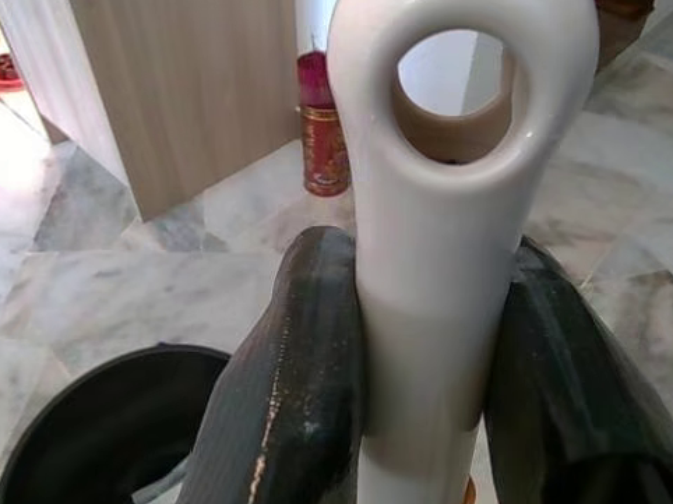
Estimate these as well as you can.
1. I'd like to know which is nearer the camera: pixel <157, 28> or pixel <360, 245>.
Pixel <360, 245>.
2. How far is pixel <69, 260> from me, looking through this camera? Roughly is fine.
Around 42 inches.
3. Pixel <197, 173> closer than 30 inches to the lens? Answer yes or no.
No.
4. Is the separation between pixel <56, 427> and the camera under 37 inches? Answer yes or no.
Yes.
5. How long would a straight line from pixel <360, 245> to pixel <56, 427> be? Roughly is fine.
Around 25 inches.
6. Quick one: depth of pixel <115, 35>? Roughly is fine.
Around 35 inches.
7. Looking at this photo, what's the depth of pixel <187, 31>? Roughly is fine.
Around 39 inches.
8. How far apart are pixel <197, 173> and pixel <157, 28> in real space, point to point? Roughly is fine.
Around 12 inches.
